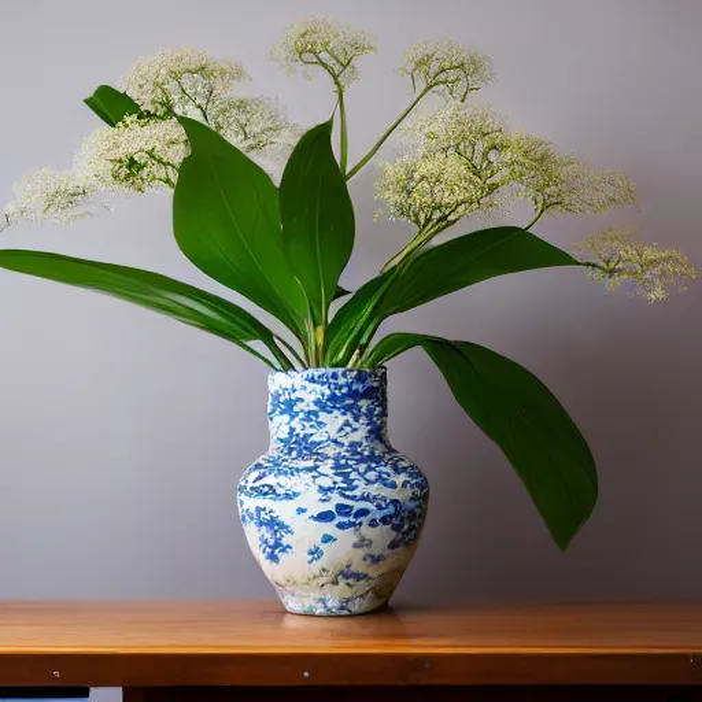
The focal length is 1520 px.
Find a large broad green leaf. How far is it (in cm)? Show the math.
Location: (438, 279)
Endpoints: (331, 325), (536, 237)
Apparent size = sqrt((536 - 331)^2 + (325 - 237)^2) = 223 px
True size: about 23.2 cm
Distance from the camera = focal length * true size / apparent size = 1520 * 23.2 / 223 = 158.1 cm
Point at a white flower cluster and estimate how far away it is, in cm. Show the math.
Location: (487, 170)
Endpoints: (385, 162), (632, 184)
Apparent size = sqrt((632 - 385)^2 + (184 - 162)^2) = 248 px
True size: about 25.3 cm
Distance from the camera = focal length * true size / apparent size = 1520 * 25.3 / 248 = 155.1 cm
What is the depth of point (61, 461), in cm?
188.3
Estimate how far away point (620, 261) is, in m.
1.596
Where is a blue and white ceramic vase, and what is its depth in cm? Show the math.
Location: (332, 494)
Endpoints: (324, 370), (337, 614)
Apparent size = sqrt((337 - 324)^2 + (614 - 370)^2) = 244 px
True size: about 24.3 cm
Distance from the camera = focal length * true size / apparent size = 1520 * 24.3 / 244 = 151.4 cm
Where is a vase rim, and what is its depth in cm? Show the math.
Location: (331, 372)
Endpoints: (270, 373), (385, 370)
Apparent size = sqrt((385 - 270)^2 + (373 - 370)^2) = 115 px
True size: about 11.8 cm
Distance from the camera = focal length * true size / apparent size = 1520 * 11.8 / 115 = 156.0 cm
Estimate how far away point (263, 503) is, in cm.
150.3
